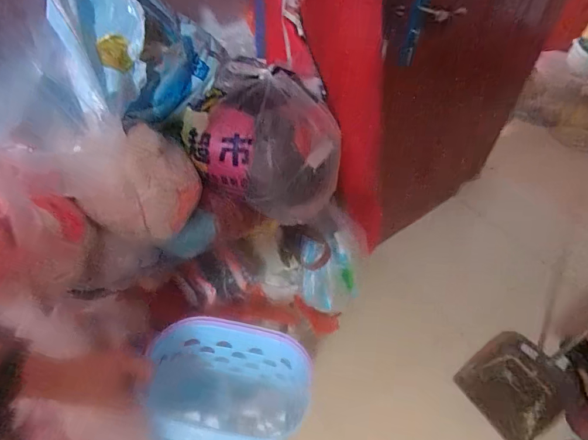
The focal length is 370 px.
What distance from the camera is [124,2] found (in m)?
0.484

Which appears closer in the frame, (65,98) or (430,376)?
(65,98)

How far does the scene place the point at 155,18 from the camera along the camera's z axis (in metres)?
0.553

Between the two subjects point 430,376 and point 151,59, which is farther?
point 430,376

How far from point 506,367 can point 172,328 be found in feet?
3.769

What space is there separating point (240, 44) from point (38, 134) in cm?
48.1

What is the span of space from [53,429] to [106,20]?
0.833 metres

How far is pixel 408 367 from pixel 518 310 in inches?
21.71

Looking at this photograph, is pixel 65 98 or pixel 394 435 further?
pixel 394 435

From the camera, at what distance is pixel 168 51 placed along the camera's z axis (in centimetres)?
55.0

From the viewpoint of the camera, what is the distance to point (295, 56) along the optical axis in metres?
0.750

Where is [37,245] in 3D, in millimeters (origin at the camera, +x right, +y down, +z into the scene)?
(-337, 33, 485)

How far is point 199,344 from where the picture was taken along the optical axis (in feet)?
2.022

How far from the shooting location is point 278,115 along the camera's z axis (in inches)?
23.82

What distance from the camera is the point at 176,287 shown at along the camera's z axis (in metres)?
0.783

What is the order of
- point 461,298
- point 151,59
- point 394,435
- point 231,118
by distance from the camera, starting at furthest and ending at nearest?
point 461,298 > point 394,435 > point 231,118 > point 151,59

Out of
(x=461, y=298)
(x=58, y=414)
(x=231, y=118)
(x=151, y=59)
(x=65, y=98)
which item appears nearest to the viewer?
(x=65, y=98)

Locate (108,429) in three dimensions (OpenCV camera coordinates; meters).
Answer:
(-0.407, 0.461, 0.803)

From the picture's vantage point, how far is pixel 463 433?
1.163 metres

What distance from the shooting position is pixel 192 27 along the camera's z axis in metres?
0.605

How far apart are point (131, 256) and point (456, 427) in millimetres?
1165

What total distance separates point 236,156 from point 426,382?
1161mm

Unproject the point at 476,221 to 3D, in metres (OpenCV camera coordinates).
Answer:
(0.833, 0.008, 1.659)
